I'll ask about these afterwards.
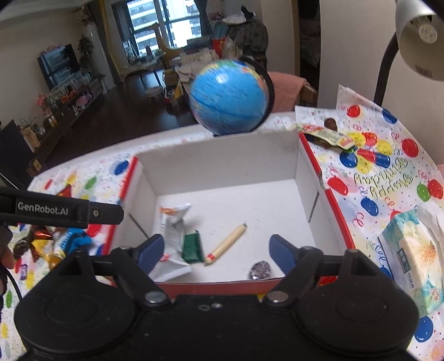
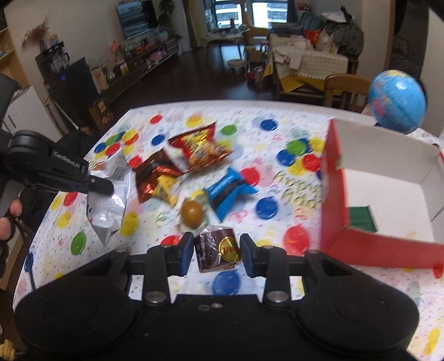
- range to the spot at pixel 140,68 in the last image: 2662 millimetres.
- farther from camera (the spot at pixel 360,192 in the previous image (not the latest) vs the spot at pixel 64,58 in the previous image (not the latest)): The spot at pixel 64,58 in the previous image (not the latest).
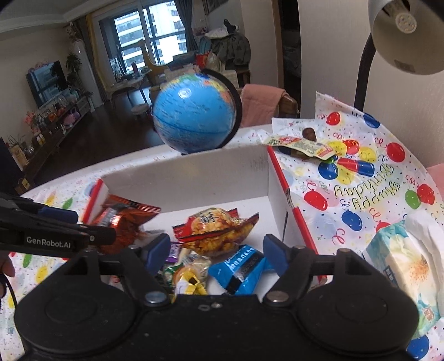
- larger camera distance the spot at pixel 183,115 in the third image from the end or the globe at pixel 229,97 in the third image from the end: The spot at pixel 183,115 in the third image from the end.
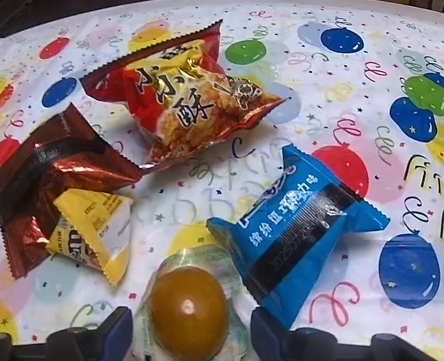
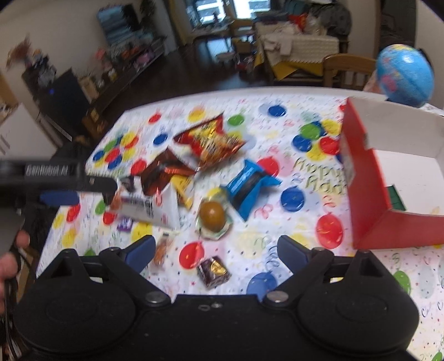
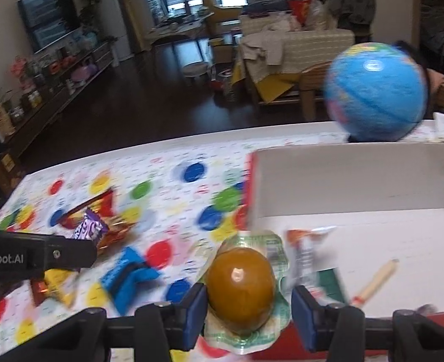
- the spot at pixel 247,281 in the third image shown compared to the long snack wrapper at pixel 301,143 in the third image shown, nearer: The spot at pixel 247,281 in the third image shown.
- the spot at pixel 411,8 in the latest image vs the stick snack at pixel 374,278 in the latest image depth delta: 1233 millimetres.
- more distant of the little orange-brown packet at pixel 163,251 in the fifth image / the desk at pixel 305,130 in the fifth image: The desk.
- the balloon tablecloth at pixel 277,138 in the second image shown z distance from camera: 443 millimetres.
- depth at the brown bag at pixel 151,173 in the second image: 370 millimetres.
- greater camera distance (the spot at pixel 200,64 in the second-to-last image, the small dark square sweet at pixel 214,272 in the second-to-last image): The spot at pixel 200,64 in the second-to-last image.
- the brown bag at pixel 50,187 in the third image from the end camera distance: 188 millimetres.
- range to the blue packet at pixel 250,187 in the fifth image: 286 millimetres.
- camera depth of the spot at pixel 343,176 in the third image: 351 millimetres.
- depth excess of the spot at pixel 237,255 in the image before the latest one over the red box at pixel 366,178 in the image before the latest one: 61 millimetres.
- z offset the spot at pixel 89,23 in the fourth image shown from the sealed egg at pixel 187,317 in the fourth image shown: 269 millimetres.
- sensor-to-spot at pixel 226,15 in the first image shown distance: 2779 millimetres.
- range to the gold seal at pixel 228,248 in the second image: 137 millimetres.
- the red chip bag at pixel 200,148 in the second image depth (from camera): 370 millimetres.
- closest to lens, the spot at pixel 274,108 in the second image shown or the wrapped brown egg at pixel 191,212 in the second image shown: The wrapped brown egg at pixel 191,212 in the second image shown.
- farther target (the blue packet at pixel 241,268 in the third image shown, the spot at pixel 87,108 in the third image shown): The spot at pixel 87,108 in the third image shown.
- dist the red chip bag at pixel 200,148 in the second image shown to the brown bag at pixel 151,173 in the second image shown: 101 millimetres.
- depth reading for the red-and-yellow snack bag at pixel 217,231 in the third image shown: 239 millimetres.
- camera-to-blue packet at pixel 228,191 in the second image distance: 322 millimetres.
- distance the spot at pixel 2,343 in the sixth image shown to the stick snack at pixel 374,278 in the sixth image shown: 529 millimetres.
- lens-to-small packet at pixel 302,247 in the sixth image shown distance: 302 millimetres.
